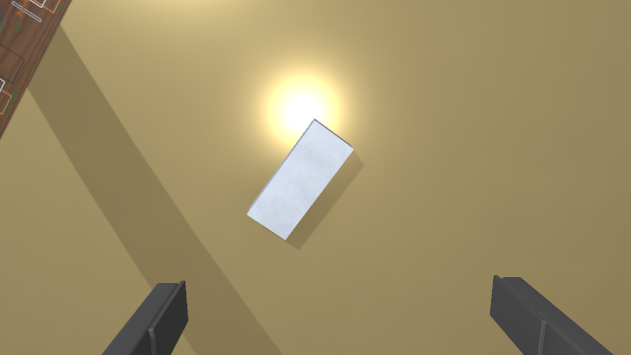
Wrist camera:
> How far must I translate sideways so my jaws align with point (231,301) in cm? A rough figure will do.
left: 9 cm
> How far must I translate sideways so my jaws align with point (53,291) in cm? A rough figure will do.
left: 27 cm
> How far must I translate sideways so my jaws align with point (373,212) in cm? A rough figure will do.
right: 6 cm
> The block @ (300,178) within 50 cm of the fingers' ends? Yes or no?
yes
